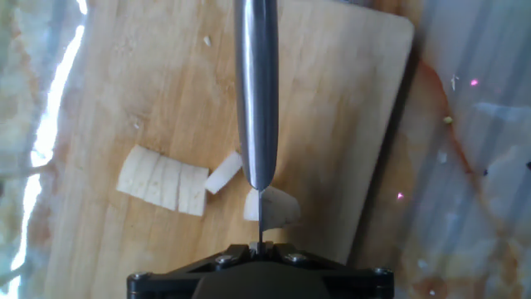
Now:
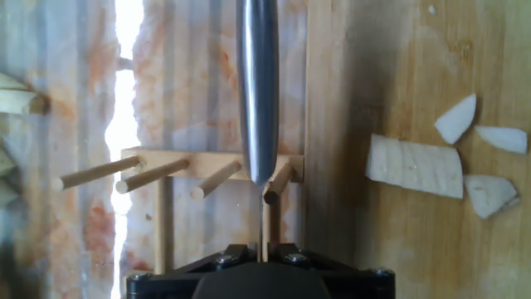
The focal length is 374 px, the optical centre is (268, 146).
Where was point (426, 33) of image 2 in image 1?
[199, 61]
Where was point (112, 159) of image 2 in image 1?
out of view
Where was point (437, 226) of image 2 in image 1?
[178, 238]
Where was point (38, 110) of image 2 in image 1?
out of view
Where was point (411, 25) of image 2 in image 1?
[186, 49]
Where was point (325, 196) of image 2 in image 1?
[82, 190]
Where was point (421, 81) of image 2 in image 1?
[187, 104]
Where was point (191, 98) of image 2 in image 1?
out of view
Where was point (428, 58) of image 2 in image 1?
[196, 85]
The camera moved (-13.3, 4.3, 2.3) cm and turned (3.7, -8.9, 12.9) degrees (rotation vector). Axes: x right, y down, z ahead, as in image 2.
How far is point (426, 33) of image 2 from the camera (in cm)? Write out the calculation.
Match in image 1: (199, 61)
Lens distortion: small
With the camera's turn undone = (199, 61) rotated by (-3.7, 8.9, -12.9) degrees = (244, 98)
Parallax in x = 244 - 426 = -182 px
Pixels from centre = 244 - 268 = -24 px
Depth = (focal length * move right - pixels from centre * move ahead) / parallax = (374 * (-13.3) - (-24) * 2.3) / (-182) = (-4974.2 - (-55.2)) / (-182) = -4919 / (-182) = 27.0 cm
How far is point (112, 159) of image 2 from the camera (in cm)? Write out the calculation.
Match in image 1: out of view, so can't triangulate
Depth ≈ 33.6 cm
